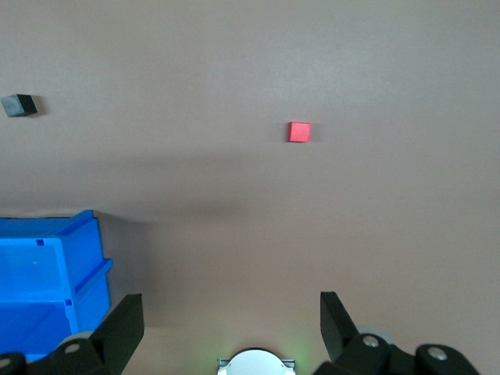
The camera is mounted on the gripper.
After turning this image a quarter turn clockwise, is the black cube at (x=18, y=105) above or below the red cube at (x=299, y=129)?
Above.
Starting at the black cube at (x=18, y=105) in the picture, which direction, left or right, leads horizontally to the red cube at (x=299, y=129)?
Right.
